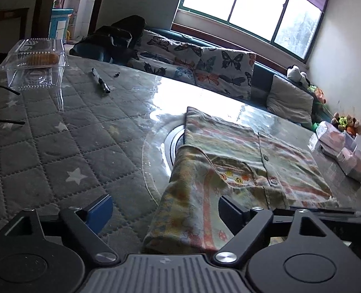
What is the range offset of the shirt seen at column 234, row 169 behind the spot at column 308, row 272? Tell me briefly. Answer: By about 26.2cm.
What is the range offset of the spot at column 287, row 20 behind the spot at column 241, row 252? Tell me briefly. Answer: By about 223.8cm.
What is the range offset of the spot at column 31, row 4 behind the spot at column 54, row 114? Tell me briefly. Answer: By about 119.5cm.
